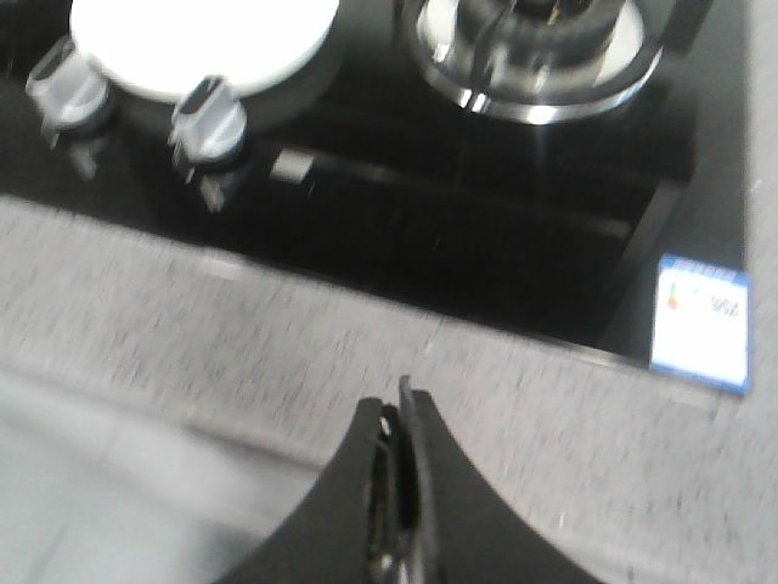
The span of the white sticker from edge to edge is 1.8in.
